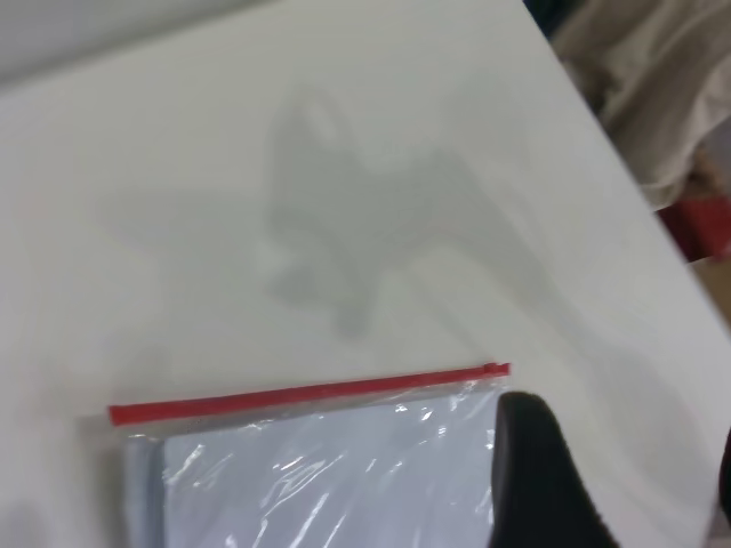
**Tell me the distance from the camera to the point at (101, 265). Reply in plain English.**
The estimated depth of the point at (101, 265) from the camera is 37.8cm.

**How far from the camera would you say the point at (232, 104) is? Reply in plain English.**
The point at (232, 104) appears at a camera distance of 46.9cm.

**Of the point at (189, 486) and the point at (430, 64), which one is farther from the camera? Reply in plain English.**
Measured from the camera, the farther of the point at (430, 64) and the point at (189, 486) is the point at (430, 64).

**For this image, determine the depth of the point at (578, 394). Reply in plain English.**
The point at (578, 394) appears at a camera distance of 60.5cm.

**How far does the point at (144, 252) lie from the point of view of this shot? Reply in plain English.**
Seen from the camera, the point at (144, 252) lies at a depth of 39.7cm.

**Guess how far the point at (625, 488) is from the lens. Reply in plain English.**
Relative to the camera, the point at (625, 488) sits at a depth of 60.6cm.

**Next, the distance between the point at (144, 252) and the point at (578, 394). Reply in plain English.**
From the point at (144, 252) to the point at (578, 394) it is 38.7cm.

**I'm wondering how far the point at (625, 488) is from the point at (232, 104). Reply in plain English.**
From the point at (232, 104) to the point at (625, 488) it is 45.0cm.

